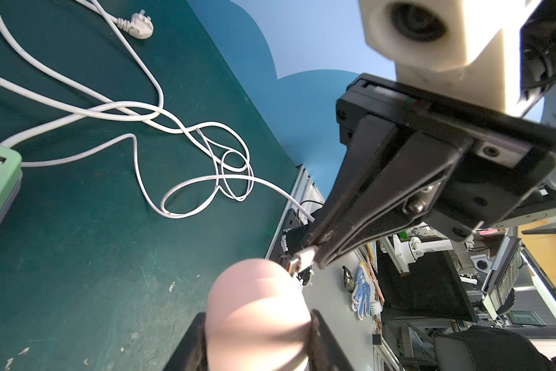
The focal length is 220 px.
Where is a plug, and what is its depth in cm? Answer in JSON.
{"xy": [140, 28], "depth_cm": 36.7}
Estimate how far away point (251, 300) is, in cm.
7.5
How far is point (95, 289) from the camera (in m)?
0.233
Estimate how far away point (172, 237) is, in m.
0.313
